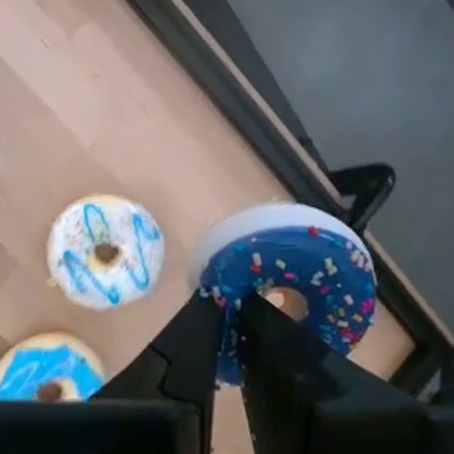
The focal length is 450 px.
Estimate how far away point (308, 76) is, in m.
1.07
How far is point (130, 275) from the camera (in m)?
0.32
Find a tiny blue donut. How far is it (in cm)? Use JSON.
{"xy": [283, 246], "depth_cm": 10.6}
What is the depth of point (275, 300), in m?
0.12
